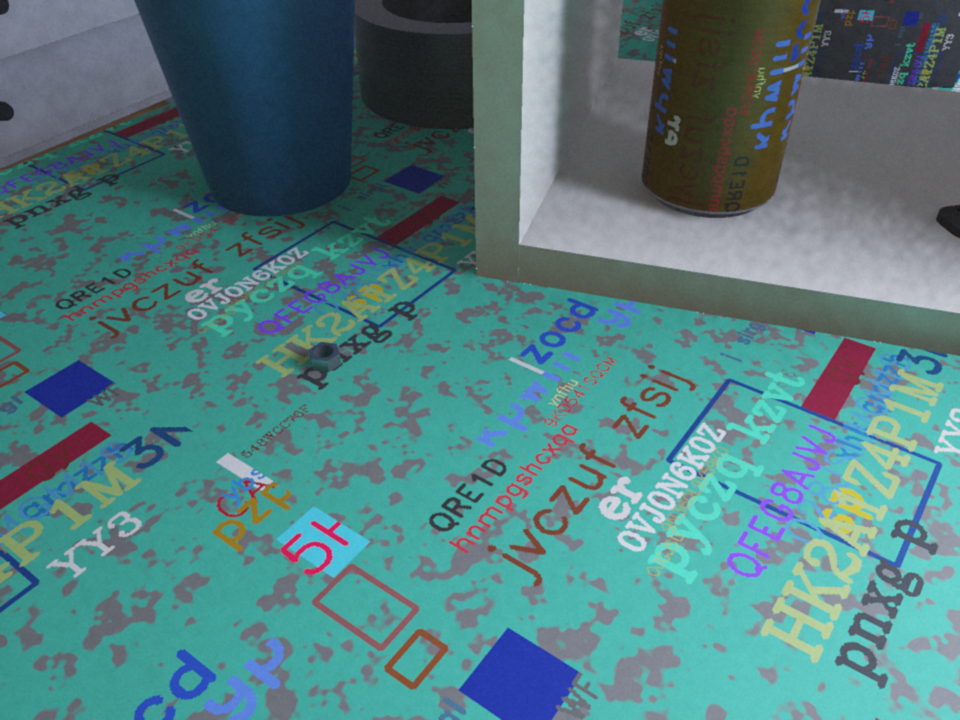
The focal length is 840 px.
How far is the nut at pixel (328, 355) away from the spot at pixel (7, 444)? 10.2 cm.
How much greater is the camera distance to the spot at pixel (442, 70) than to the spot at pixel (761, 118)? 11.5 cm.
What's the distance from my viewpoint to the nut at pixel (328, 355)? 28.9 cm.
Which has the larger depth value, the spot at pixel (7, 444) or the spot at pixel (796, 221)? The spot at pixel (796, 221).
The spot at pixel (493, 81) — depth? 27.6 cm.
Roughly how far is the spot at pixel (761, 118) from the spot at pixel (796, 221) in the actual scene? 4.7 cm.
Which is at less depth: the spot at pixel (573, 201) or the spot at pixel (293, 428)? The spot at pixel (293, 428).
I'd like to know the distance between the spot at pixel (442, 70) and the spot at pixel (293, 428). 22.5 cm.
